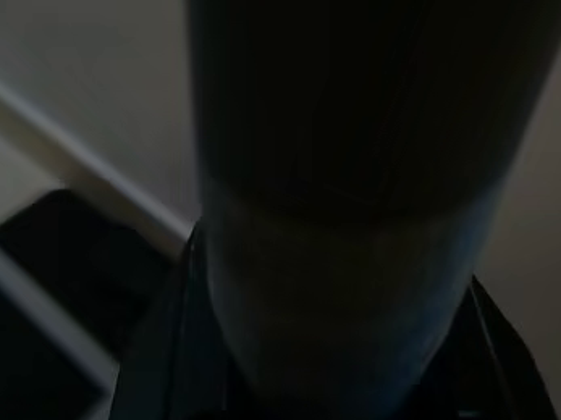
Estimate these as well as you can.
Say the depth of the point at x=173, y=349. Roughly 7.1 cm.
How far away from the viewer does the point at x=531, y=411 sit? Roughly 6.9 cm.
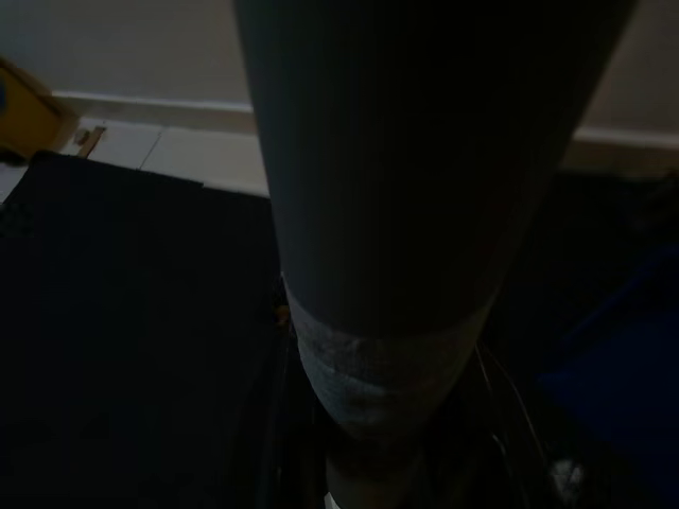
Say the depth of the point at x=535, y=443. Roughly 6.2 cm.
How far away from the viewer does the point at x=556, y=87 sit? Roughly 4.0 cm.
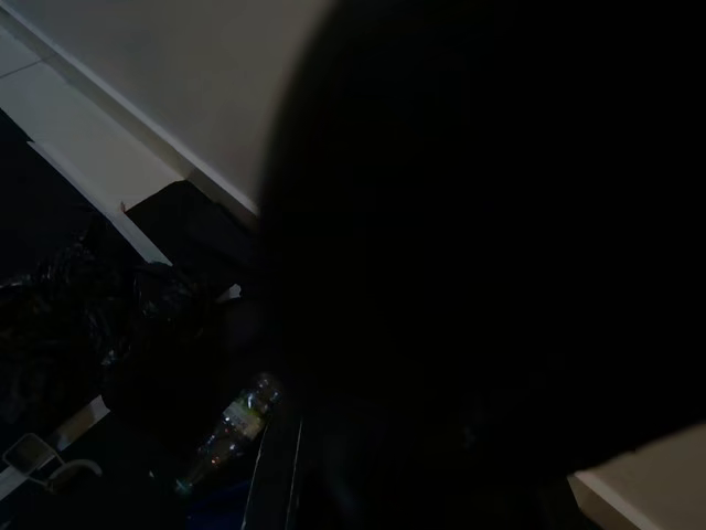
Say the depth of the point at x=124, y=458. Roughly 63.5 cm.
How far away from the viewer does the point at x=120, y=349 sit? Roughly 59.0 cm.
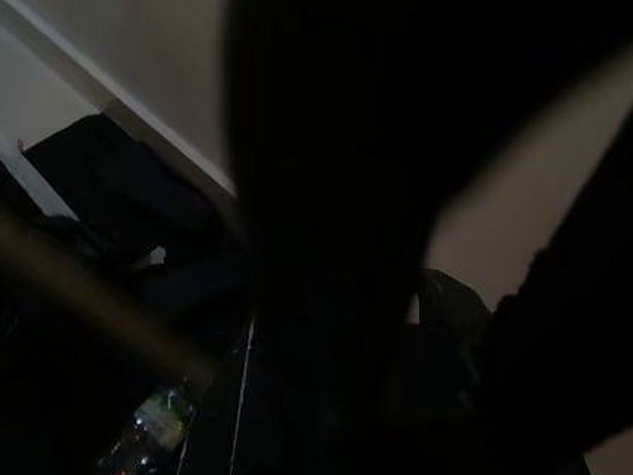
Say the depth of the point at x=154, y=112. Roughly 82.0 cm.
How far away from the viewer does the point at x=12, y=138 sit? Roughly 89.9 cm.
